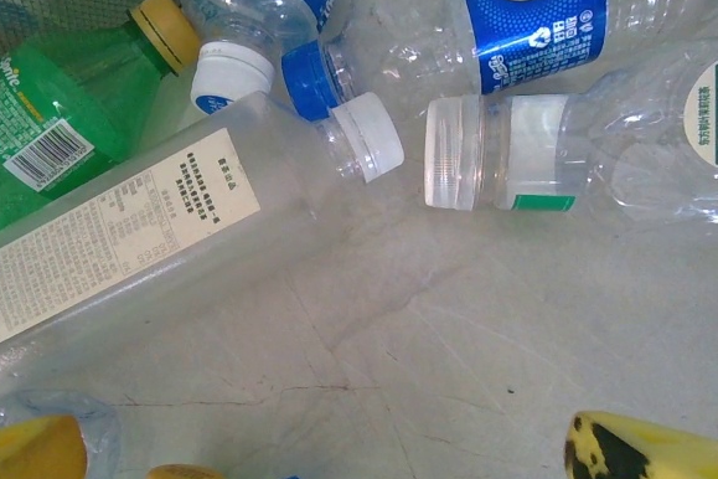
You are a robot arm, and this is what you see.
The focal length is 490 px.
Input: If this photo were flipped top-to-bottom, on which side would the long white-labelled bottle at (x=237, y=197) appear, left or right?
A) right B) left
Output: B
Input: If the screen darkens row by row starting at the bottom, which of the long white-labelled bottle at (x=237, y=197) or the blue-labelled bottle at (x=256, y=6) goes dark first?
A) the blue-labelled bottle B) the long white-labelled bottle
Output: B
